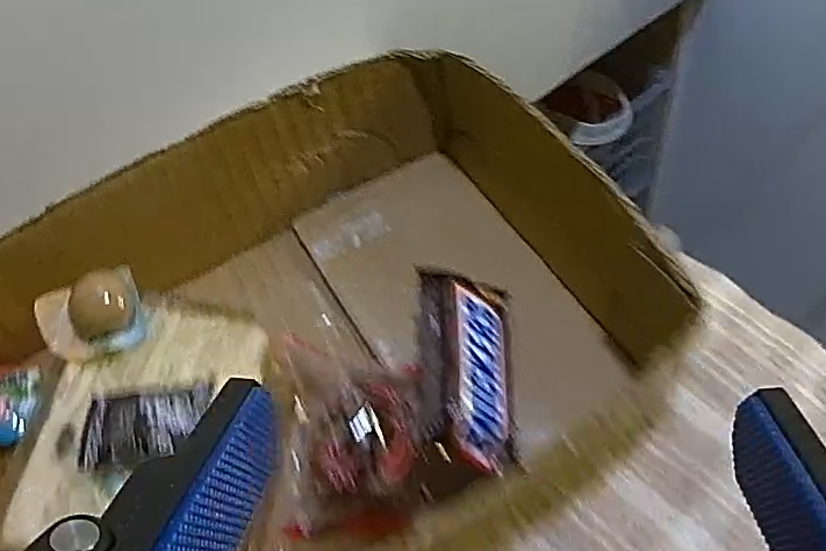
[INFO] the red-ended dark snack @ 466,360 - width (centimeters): 3.0
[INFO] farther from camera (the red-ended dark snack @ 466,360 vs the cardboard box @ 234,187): cardboard box
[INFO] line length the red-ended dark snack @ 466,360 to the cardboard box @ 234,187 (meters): 0.124
